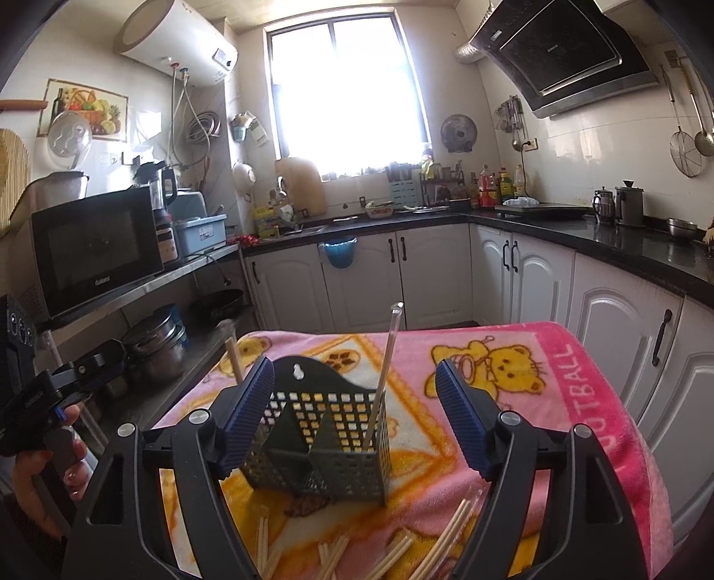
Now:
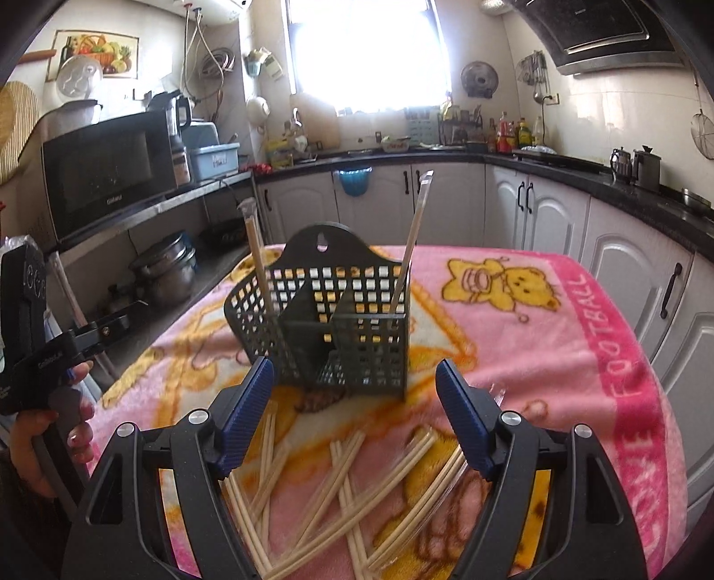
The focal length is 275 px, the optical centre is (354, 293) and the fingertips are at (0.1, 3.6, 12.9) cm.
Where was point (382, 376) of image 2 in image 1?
[363, 490]
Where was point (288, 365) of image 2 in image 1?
[276, 477]
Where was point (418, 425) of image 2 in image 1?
[398, 528]
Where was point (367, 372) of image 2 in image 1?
[348, 487]
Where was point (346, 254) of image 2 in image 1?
[321, 383]
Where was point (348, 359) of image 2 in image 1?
[330, 478]
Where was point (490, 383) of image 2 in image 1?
[467, 486]
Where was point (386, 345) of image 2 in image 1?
[362, 470]
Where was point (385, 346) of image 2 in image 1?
[362, 471]
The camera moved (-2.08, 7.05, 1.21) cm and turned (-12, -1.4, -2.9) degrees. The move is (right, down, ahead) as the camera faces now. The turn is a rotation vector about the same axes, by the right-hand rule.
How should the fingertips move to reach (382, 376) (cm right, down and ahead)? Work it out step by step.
Match in image 1: (363, 490)
Lens distortion: too large to triangulate
Depth ≈ 25.1 cm
Right of the camera ≈ 2.7 cm
Down from the camera ≈ 7.9 cm
From the fingertips = (right, down, depth) − fingertips = (2.7, 7.9, 25.1) − (0.1, 3.6, 12.9) = (2.6, 4.3, 12.2) cm
Would the fingertips close on that exact spot? no
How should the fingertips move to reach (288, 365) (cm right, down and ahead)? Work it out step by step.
Match in image 1: (276, 477)
Lens distortion: too large to triangulate
Depth ≈ 27.4 cm
Right of the camera ≈ -6.9 cm
Down from the camera ≈ 7.6 cm
From the fingertips = (right, down, depth) − fingertips = (-6.9, 7.6, 27.4) − (0.1, 3.6, 12.9) = (-7.0, 4.0, 14.5) cm
Would the fingertips close on that exact spot? no
